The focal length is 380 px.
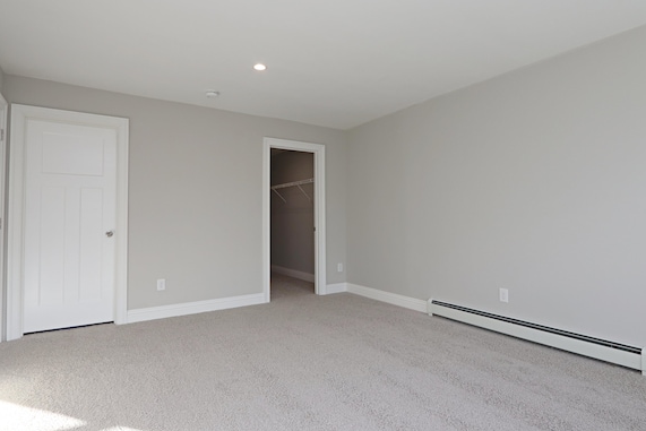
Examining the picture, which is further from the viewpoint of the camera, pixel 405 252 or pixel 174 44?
pixel 405 252

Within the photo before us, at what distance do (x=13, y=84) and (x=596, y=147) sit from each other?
485 cm

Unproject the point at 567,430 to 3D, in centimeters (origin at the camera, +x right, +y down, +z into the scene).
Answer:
(118, 104, 182)

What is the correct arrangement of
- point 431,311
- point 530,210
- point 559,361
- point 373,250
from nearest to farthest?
point 559,361
point 530,210
point 431,311
point 373,250

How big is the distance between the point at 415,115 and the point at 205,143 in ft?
7.97

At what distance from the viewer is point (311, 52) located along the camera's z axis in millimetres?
2967

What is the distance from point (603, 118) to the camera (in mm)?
2739

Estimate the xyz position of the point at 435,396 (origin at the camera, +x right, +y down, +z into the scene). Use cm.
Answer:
(65, 105, 218)

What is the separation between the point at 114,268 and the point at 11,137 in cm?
147

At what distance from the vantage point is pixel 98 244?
3740 millimetres

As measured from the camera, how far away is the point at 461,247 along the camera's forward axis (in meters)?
3.78

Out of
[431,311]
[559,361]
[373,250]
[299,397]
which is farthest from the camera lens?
[373,250]

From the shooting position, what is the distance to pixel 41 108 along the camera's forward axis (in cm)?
343

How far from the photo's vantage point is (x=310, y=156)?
6.36m

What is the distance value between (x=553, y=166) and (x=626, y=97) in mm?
644

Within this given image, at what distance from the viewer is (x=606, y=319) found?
2.73 m

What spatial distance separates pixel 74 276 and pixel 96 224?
0.53 metres

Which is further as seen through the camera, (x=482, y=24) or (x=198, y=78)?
(x=198, y=78)

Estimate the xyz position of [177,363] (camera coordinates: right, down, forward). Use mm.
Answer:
(-1048, 1064, 2704)

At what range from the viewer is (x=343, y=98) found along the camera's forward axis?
4.06 metres

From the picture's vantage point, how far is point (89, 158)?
12.2 feet

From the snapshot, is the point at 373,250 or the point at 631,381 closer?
the point at 631,381

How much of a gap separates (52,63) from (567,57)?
4.17 meters
